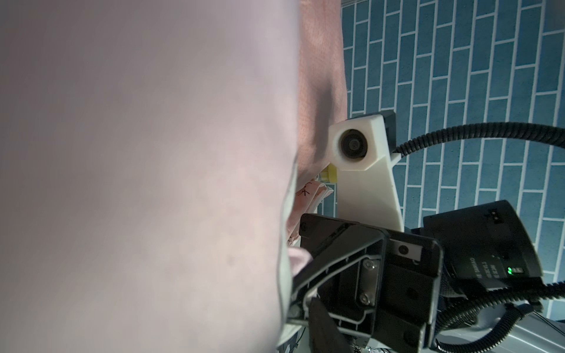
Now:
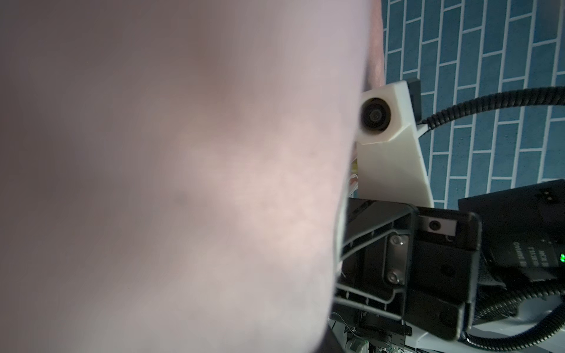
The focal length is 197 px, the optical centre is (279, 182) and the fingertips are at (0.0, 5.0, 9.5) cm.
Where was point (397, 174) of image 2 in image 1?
[372, 200]
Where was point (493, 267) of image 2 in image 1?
[455, 279]
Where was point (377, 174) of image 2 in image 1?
[354, 199]
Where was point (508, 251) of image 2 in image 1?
[466, 265]
